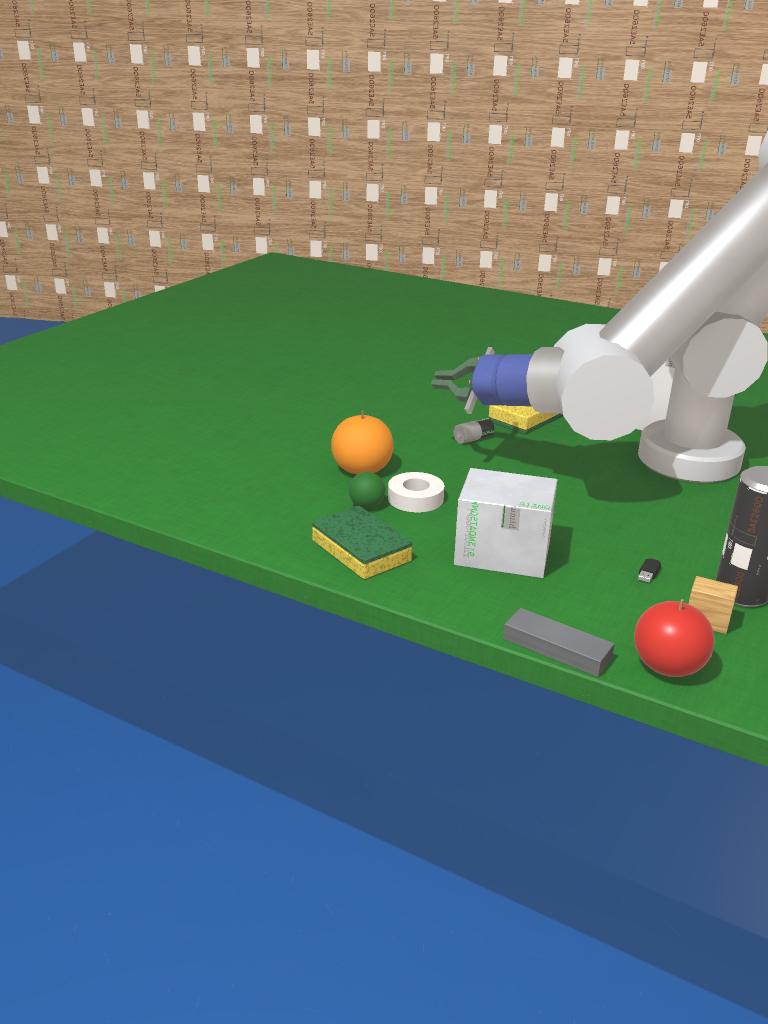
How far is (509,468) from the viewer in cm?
116.9

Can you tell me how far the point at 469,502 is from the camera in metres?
0.926

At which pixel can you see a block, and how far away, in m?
(714, 601), 0.858 m

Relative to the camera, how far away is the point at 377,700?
1817mm

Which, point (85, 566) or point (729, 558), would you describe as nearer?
point (729, 558)

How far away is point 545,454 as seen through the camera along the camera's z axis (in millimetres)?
1208

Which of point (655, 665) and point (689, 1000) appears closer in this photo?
point (655, 665)

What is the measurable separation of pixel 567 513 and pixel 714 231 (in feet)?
1.136

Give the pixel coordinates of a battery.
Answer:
(473, 430)

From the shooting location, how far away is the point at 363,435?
110.1cm

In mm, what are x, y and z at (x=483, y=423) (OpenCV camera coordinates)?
(134, -119, 1232)

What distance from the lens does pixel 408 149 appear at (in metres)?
3.304

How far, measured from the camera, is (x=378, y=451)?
1.107 meters

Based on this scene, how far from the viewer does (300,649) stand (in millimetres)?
1955

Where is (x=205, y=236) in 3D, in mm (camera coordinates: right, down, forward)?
(-699, -1079, 3589)

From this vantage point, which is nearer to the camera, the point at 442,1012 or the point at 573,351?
the point at 573,351

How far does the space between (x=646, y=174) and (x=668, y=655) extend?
283.7cm

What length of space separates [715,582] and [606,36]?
2.739 metres

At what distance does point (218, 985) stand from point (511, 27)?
296.8cm
